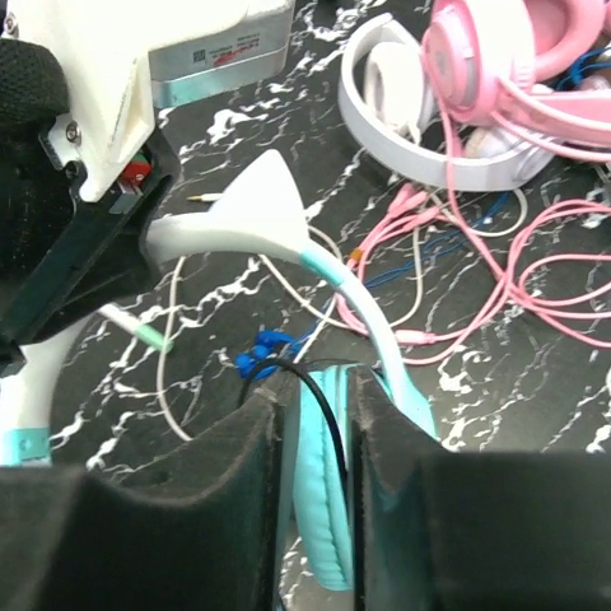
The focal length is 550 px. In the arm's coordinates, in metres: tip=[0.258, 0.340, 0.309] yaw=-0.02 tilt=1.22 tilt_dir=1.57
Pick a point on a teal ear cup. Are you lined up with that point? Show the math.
Teal ear cup: at (323, 484)
Where the gripper would land if it went straight down: (357, 462)
Gap right in the picture: about -0.004 m
Gap up in the picture: about -0.025 m
Picture right, in the arm's axes = (cos(yaw), sin(yaw)) = (cos(-0.02), sin(-0.02)) = (1.000, -0.020)
Picture up, in the arm's axes = (-sin(yaw), cos(yaw)) = (0.020, 1.000)
Move = gap right * picture right + gap up * picture up = -0.004 * (1.000, -0.020) + (-0.025) * (0.020, 1.000) = (-0.005, -0.025) m
Goal = tip + move = (0.258, 0.340) + (-0.005, -0.025) = (0.253, 0.315) m
Distance to move = sqrt((-0.005)^2 + (-0.025)^2) = 0.025 m
Lined up (within 0.02 m)? 0.025 >= 0.02, so no
